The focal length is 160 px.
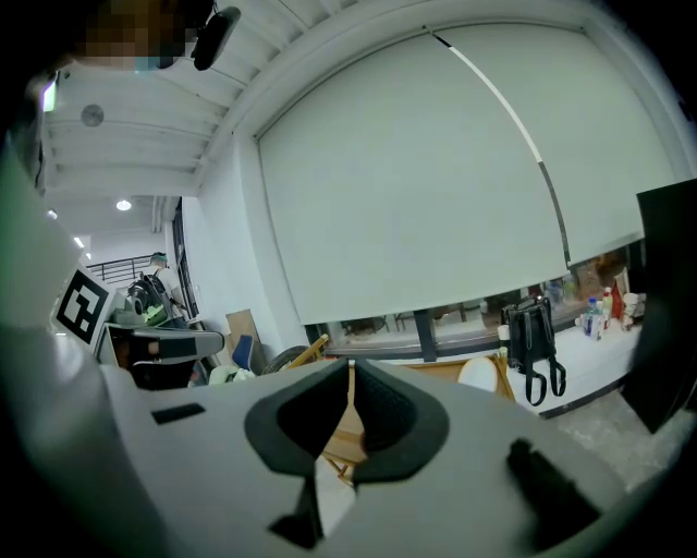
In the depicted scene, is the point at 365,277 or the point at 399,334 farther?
the point at 399,334

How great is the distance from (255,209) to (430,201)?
123.9cm

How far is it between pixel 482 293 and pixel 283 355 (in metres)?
1.28

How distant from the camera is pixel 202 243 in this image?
5.545 ft

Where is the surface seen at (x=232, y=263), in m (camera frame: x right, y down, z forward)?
(-1.066, -0.142, 1.280)

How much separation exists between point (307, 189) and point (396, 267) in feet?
2.61

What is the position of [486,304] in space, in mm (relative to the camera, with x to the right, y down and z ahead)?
(929, 176, 948)

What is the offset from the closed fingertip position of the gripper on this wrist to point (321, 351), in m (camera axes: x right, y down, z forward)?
(-0.255, 0.578, 1.249)

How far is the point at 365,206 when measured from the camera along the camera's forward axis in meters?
0.87

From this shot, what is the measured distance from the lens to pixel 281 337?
3.660 ft

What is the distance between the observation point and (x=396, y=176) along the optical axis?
766 mm

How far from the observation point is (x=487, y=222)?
0.62 m

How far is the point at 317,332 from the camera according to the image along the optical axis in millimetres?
1399

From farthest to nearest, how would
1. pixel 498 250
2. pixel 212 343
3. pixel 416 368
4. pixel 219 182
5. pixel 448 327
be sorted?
pixel 219 182 → pixel 448 327 → pixel 498 250 → pixel 416 368 → pixel 212 343

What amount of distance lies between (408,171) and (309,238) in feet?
2.40

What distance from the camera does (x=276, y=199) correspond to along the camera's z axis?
118.3cm

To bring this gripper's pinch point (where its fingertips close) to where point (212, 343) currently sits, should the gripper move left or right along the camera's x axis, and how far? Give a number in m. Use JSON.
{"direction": "left", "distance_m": 0.143}

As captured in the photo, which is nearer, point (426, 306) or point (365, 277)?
point (426, 306)

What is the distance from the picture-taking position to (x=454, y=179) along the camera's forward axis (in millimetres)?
646

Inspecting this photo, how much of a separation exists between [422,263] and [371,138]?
2.515 ft

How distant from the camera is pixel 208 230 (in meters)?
1.51

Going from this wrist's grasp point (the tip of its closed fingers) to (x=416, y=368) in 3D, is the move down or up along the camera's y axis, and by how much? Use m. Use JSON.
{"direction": "down", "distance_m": 0.257}

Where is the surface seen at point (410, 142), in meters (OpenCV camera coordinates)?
(0.307, -0.724, 0.696)

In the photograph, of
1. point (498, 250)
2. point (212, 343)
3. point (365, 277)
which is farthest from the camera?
point (365, 277)

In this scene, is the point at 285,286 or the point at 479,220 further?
the point at 285,286

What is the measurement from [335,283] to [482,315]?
3.477 feet

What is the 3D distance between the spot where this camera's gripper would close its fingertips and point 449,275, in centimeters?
80.3
